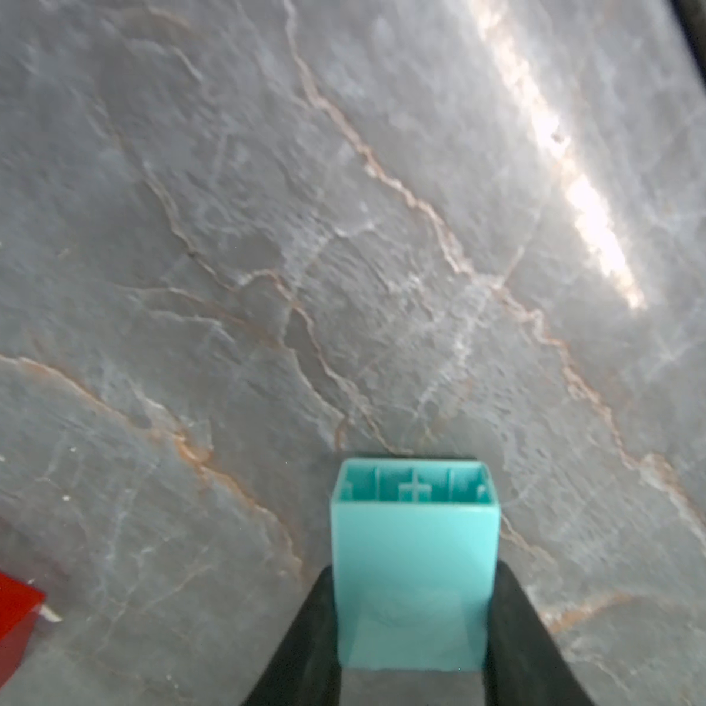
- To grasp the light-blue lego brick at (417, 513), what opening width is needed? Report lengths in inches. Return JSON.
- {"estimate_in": 1.3}
